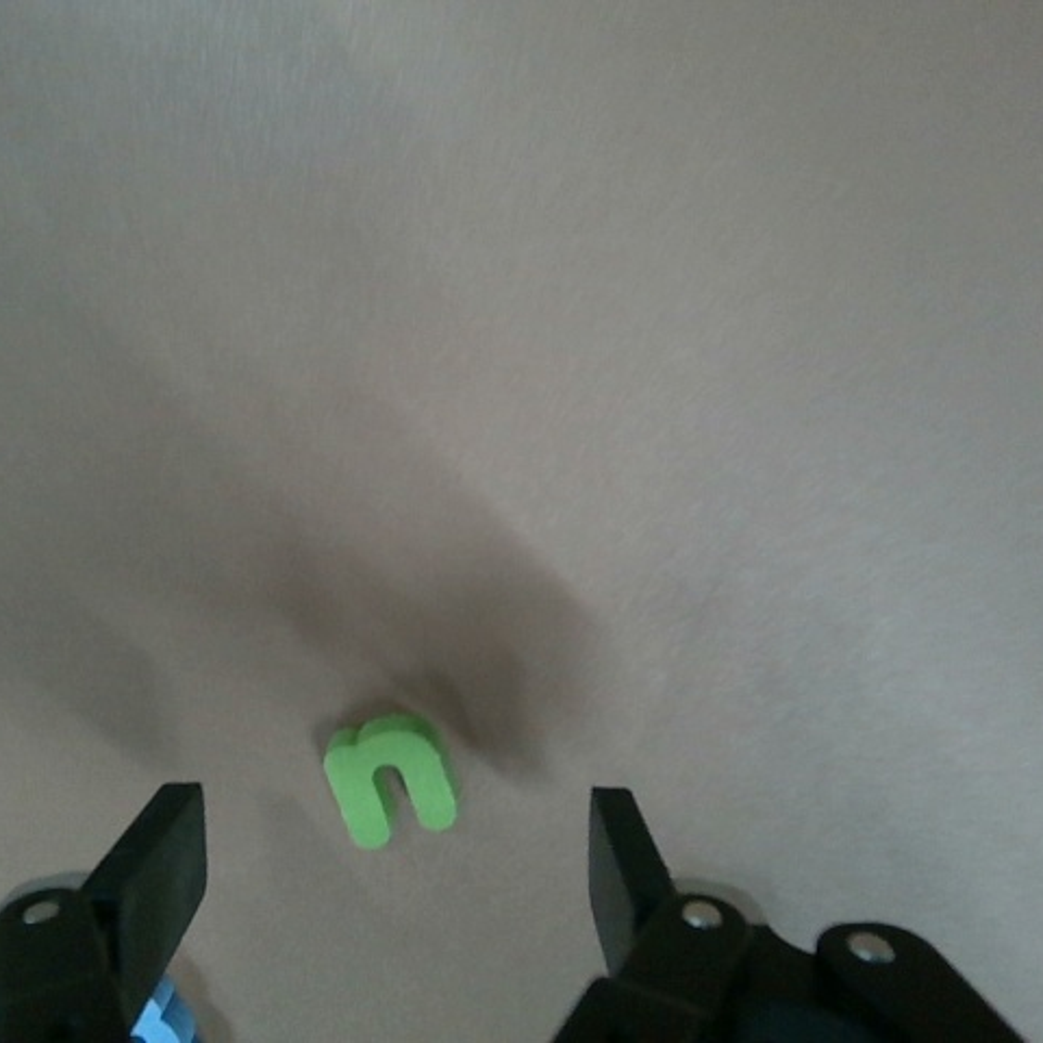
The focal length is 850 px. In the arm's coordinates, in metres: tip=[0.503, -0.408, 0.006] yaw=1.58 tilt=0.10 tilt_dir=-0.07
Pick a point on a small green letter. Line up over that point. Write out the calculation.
Small green letter: pixel (400, 739)
Spot straight below the gripper: (398, 820)
Gap right in the image ≈ 0.001 m
Gap up in the image ≈ 0.019 m
Image right, in the arm's axes = (cos(yaw), sin(yaw)) = (cos(1.58), sin(1.58)) = (-0.009, 1.000)
Image up, in the arm's axes = (-sin(yaw), cos(yaw)) = (-1.000, -0.009)
Move = gap right × image right + gap up × image up = 0.001 × (-0.009, 1.000) + 0.019 × (-1.000, -0.009) = (-0.019, 0.001) m
Target = tip + move = (0.503, -0.408) + (-0.019, 0.001) = (0.484, -0.407) m
Distance to move = √((-0.019)² + 0.001²) = 0.019 m
Lined up already (within 0.02 m)? 0.019 < 0.02, so yes
